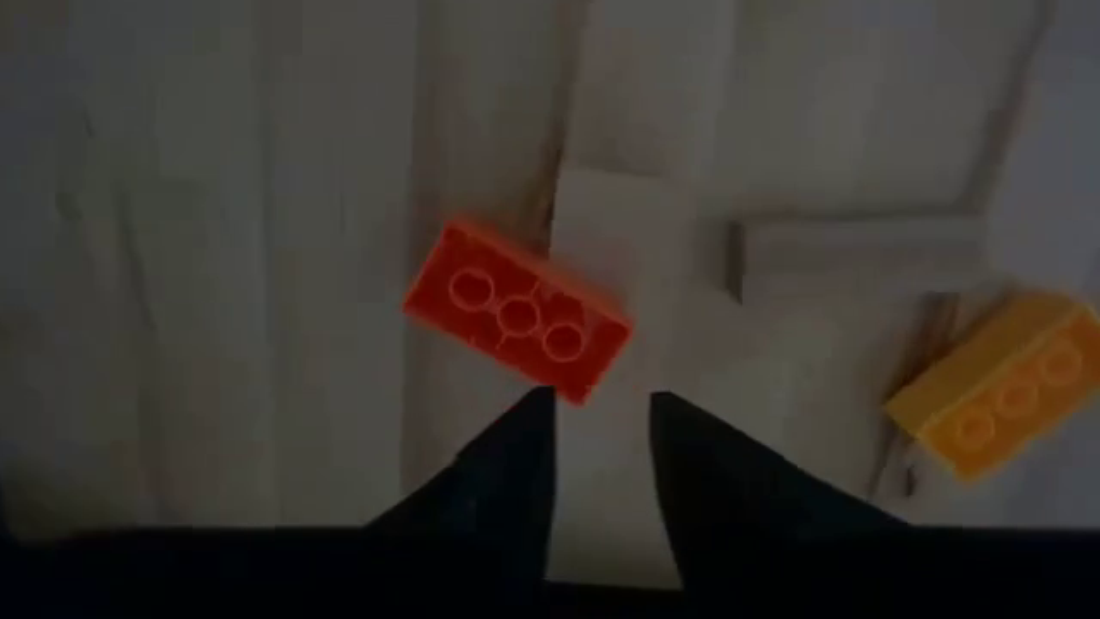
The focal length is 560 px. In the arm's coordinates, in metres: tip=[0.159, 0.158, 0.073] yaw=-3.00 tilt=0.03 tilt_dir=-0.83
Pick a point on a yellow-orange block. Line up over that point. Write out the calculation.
Yellow-orange block: pixel (1018, 377)
Spot straight below the gripper: (595, 313)
Gap right in the image ≈ 0.139 m
Gap up in the image ≈ -0.025 m
Image right, in the arm's axes = (cos(yaw), sin(yaw)) = (cos(-3.00), sin(-3.00)) = (-0.990, -0.141)
Image up, in the arm's axes = (-sin(yaw), cos(yaw)) = (0.141, -0.990)
Move = gap right × image right + gap up × image up = 0.139 × (-0.990, -0.141) + (-0.025) × (0.141, -0.990) = (-0.141, 0.005) m
Target = tip + move = (0.159, 0.158) + (-0.141, 0.005) = (0.018, 0.163) m
Length of the move = √((-0.141)² + 0.005²) = 0.141 m
Already lined up (within 0.02 m)? 0.141 ≥ 0.02, so no
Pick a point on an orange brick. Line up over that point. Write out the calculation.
Orange brick: pixel (490, 293)
Spot straight below the gripper: (595, 313)
Gap right in the image ≈ -0.030 m
Gap up in the image ≈ 0.006 m
Image right, in the arm's axes = (cos(yaw), sin(yaw)) = (cos(-3.00), sin(-3.00)) = (-0.990, -0.141)
Image up, in the arm's axes = (-sin(yaw), cos(yaw)) = (0.141, -0.990)
Move = gap right × image right + gap up × image up = -0.030 × (-0.990, -0.141) + 0.006 × (0.141, -0.990) = (0.031, -0.002) m
Target = tip + move = (0.159, 0.158) + (0.031, -0.002) = (0.190, 0.156) m
Length of the move = √(0.031² + (-0.002)²) = 0.031 m
Already lined up (within 0.02 m)? 0.031 ≥ 0.02, so no
